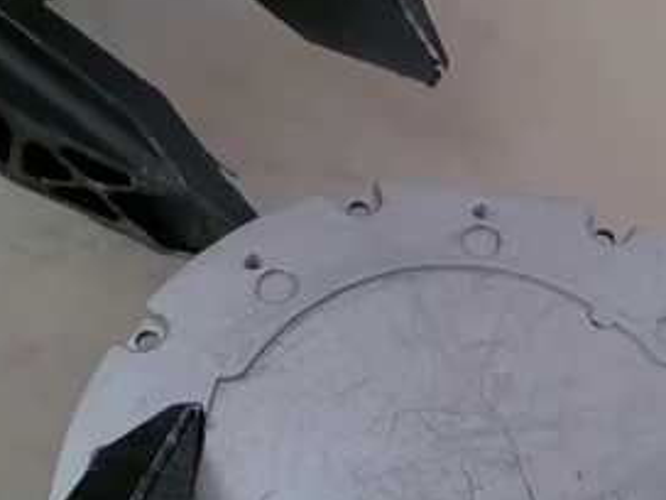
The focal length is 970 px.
> Looking at this photo, what's the depth of point (522,265)? Use mm. No need to be exact. Digits only.
113
> Depth of point (490,204) from the viewer? Use mm. No need to be exact. Digits only.
119
> Which one is deeper in the image, point (140,84) or point (275,327)?
point (140,84)
